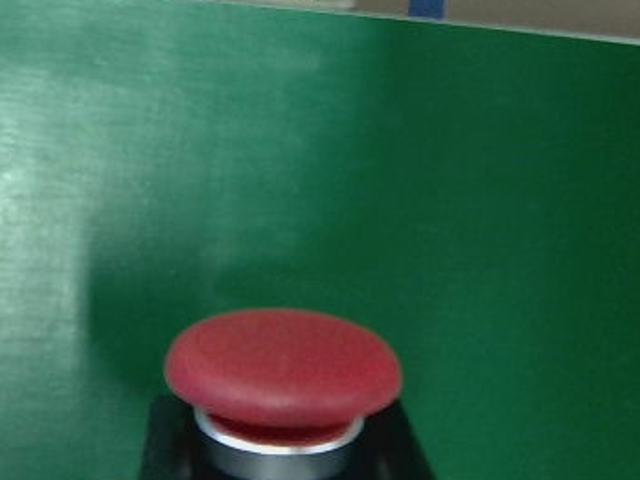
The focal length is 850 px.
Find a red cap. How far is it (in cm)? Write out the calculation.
Location: (280, 376)
Endpoints: (166, 375), (400, 375)
Size in pixels = 400 - 166 = 234 px
Actual size: about 4.0 cm
Depth = focal length * actual size / size in pixels = 850 * 4.0 / 234 = 14.5 cm
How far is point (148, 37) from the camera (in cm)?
17.4
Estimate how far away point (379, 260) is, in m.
0.18
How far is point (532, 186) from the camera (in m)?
0.18
